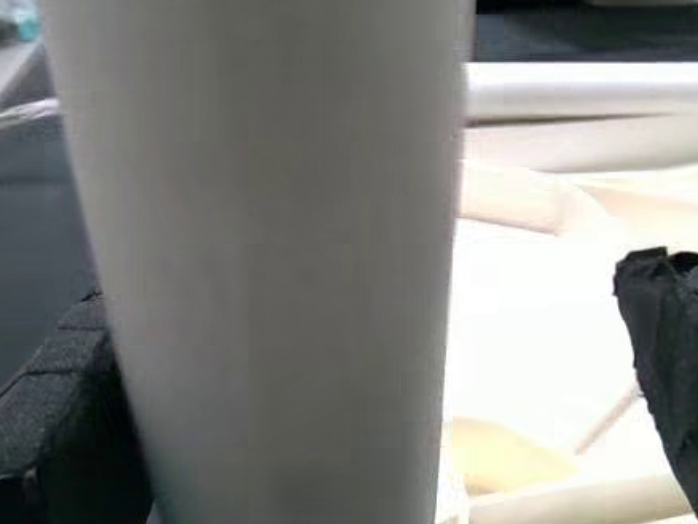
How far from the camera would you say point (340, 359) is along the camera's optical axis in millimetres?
61

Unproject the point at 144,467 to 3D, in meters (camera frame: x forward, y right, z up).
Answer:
(0.075, -0.024, -0.023)

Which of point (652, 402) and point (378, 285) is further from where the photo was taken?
point (652, 402)

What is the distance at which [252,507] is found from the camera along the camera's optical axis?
69mm

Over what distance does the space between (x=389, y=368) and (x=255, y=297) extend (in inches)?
0.65

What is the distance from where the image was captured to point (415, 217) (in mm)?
60

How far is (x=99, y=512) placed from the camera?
0.225ft

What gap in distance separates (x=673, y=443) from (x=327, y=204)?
0.059m

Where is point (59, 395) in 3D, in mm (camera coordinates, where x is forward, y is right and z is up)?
(65, -29, -13)

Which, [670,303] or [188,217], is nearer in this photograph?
[188,217]

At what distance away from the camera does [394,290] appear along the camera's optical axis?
6.2 cm

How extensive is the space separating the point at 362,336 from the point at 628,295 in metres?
0.049

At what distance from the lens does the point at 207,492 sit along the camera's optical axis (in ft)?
0.228

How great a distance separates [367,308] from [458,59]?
0.082ft

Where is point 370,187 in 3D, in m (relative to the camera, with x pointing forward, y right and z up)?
(0.056, 0.002, 0.007)

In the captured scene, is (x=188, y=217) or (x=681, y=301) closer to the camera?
(x=188, y=217)

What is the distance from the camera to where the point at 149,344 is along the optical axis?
6.2cm

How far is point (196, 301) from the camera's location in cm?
5.8

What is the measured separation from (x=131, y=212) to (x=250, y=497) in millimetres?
32

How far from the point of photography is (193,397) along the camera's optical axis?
0.063 metres
